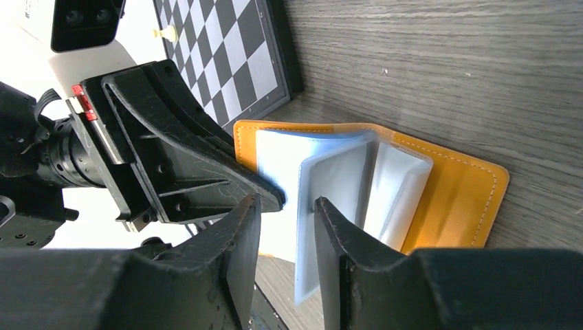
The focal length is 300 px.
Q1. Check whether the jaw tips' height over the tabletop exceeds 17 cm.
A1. No.

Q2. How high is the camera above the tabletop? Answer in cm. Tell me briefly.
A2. The camera is at 13.9 cm.

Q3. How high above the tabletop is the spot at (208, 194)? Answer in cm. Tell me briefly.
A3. Its height is 8.7 cm.

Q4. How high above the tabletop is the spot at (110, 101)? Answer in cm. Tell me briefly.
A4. Its height is 12.9 cm.

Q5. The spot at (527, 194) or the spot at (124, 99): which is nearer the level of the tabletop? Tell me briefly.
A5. The spot at (527, 194) is lower.

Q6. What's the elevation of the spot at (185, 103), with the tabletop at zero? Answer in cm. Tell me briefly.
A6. It's 8.7 cm up.

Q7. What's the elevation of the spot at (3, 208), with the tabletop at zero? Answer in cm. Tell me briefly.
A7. It's 20.6 cm up.

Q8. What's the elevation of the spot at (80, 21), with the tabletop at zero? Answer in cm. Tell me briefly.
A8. Its height is 13.4 cm.

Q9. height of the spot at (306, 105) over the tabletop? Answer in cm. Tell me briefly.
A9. Its height is 0.0 cm.

